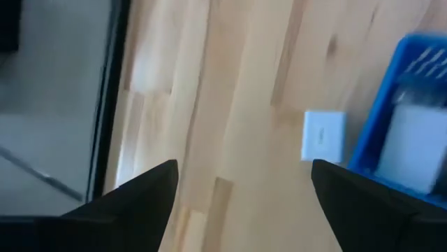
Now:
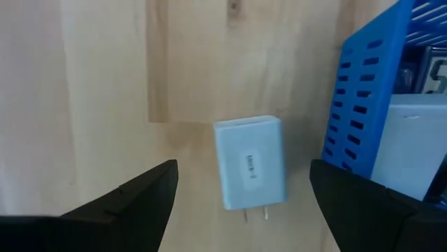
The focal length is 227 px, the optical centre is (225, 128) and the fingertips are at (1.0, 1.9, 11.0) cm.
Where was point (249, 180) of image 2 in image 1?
[317, 145]
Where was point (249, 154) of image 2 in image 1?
[321, 130]
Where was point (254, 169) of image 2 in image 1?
[322, 139]
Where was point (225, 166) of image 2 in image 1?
[305, 134]
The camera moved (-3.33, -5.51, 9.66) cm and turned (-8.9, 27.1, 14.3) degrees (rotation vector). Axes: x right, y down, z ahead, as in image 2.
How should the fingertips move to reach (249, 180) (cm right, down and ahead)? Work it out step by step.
Match in image 1: (317, 145)
Lens distortion: small
Without the rotation = (317, 145) rotated by (8.9, -27.1, -14.3) degrees = (203, 101)
Parallax in y = 101 − 180 = -79 px
Pixels from centre = 101 − 128 = -27 px
Depth = (focal length × move down − pixels from centre × move ahead) ÷ parallax = (227 × (-5.51) − (-27) × 9.66) ÷ (-79) = (-1250.77 − (-260.82)) ÷ (-79) = -989.95 ÷ (-79) = 12.5 cm
Right of the camera = (x − centre x) × depth ÷ focal length = (249 − 225) × 12.5 ÷ 227 = 1.3 cm
Down from the camera = (y − centre y) × depth ÷ focal length = (180 − 128) × 12.5 ÷ 227 = 2.9 cm
From the fingertips = (right, down, depth) − fingertips = (1.3, 2.9, 12.5) − (1.0, 1.9, 11.0) = (0.3, 1.0, 1.5) cm
If I closed now, would that point be between the fingertips? maybe
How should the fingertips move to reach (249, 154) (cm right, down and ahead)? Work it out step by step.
Match in image 1: (321, 130)
Lens distortion: small
Without the rotation = (321, 130) rotated by (8.9, -27.1, -14.3) degrees = (203, 86)
Parallax in y = 86 − 154 = -68 px
Pixels from centre = 86 − 128 = -42 px
Depth = (focal length × move down − pixels from centre × move ahead) ÷ parallax = (227 × (-5.51) − (-42) × 9.66) ÷ (-68) = (-1250.77 − (-405.72)) ÷ (-68) = -845.05 ÷ (-68) = 12.4 cm
Right of the camera = (x − centre x) × depth ÷ focal length = (249 − 225) × 12.4 ÷ 227 = 1.3 cm
Down from the camera = (y − centre y) × depth ÷ focal length = (154 − 128) × 12.4 ÷ 227 = 1.4 cm
From the fingertips = (right, down, depth) − fingertips = (1.3, 1.4, 12.4) − (1.0, 1.9, 11.0) = (0.3, -0.5, 1.4) cm
If I closed now, would that point be between the fingertips? no
